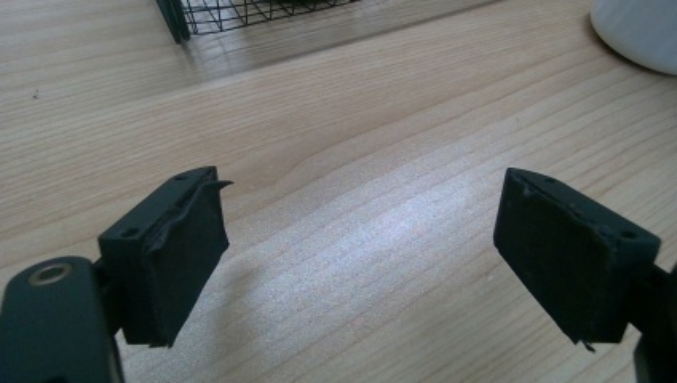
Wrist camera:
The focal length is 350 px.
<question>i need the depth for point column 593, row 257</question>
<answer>68 mm.</answer>
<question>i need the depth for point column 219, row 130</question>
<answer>152 mm.</answer>
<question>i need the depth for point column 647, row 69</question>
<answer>198 mm.</answer>
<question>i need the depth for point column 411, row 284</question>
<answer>124 mm.</answer>
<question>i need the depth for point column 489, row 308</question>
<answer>121 mm.</answer>
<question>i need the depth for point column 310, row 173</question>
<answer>144 mm.</answer>
